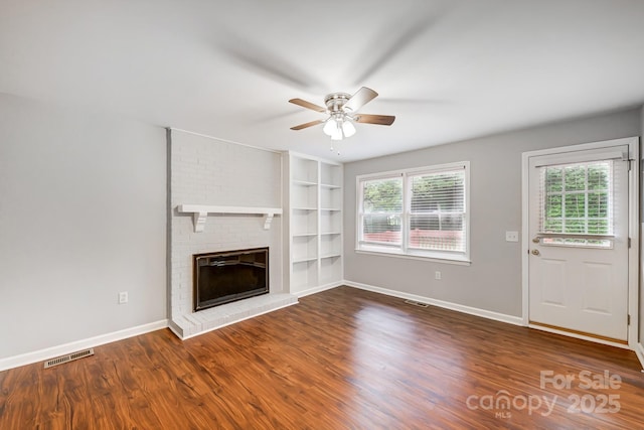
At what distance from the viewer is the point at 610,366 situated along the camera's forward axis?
2443 millimetres

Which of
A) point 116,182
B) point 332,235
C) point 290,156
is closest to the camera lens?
point 116,182

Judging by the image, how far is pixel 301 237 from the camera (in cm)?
496

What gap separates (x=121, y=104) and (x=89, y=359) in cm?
248

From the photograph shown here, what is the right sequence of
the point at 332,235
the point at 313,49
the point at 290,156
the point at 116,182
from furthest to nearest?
the point at 332,235
the point at 290,156
the point at 116,182
the point at 313,49

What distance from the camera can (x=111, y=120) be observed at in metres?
2.93

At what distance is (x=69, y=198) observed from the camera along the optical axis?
106 inches

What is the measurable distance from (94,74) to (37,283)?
2.02 m

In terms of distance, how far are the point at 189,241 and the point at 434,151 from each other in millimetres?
3737

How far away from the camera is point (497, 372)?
92.7 inches

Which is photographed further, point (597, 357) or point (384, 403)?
point (597, 357)

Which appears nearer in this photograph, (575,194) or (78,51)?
(78,51)

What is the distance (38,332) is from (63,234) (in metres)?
0.94

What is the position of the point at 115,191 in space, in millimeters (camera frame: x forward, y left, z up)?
(2953, 2273, 254)

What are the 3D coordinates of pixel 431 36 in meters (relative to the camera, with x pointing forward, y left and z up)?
(1.61, -0.66, 1.07)

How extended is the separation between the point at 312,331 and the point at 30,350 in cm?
270

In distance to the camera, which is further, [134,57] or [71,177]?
[71,177]

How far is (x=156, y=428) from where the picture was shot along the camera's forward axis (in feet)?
5.71

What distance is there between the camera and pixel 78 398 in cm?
203

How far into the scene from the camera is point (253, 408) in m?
1.93

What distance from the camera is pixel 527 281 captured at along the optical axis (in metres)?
3.32

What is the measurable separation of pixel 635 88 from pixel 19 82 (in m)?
5.08

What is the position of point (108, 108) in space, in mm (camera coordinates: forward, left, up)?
(2713, 2160, 1077)
